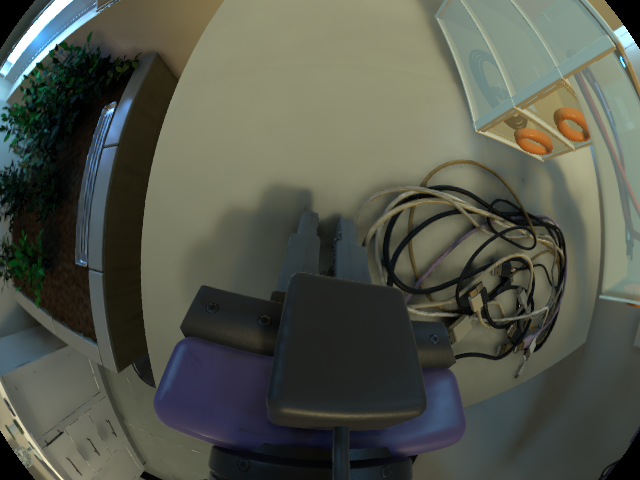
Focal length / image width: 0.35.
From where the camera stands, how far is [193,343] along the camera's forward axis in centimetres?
5.2

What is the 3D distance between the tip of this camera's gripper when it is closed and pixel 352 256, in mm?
46

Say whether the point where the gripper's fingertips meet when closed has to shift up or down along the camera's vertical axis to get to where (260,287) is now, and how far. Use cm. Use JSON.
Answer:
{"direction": "down", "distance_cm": 4.2}

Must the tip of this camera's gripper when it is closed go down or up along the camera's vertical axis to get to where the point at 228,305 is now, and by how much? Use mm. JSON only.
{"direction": "down", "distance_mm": 27}

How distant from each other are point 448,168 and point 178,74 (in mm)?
951

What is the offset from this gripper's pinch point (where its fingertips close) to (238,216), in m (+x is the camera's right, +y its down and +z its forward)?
(-0.066, -0.012, 0.005)

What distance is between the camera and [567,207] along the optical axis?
0.640 ft

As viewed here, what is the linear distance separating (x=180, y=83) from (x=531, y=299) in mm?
450

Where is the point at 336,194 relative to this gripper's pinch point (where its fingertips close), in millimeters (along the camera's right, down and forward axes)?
(9, -29, 10)

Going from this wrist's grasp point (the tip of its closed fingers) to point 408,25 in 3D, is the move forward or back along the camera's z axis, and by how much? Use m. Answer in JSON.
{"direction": "forward", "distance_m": 0.019}

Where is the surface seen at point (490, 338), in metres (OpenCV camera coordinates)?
(0.187, 0.108, 0.179)

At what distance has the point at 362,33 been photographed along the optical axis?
0.172 metres

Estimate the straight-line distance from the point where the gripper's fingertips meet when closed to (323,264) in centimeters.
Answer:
2.6

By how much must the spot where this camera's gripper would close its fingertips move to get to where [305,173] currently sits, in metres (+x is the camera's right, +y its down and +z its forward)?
(-0.015, -0.045, 0.009)

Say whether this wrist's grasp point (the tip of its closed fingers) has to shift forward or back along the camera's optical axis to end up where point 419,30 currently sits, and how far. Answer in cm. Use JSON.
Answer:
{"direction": "forward", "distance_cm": 2.0}

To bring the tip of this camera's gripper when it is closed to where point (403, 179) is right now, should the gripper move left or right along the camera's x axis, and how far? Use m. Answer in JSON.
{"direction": "right", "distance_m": 0.065}

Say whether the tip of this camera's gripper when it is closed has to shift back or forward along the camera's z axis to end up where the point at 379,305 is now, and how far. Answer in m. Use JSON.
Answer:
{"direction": "back", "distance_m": 0.107}

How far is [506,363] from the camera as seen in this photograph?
18.2 cm

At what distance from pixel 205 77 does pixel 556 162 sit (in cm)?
48.6

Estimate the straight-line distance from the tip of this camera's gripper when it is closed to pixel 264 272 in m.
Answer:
0.055
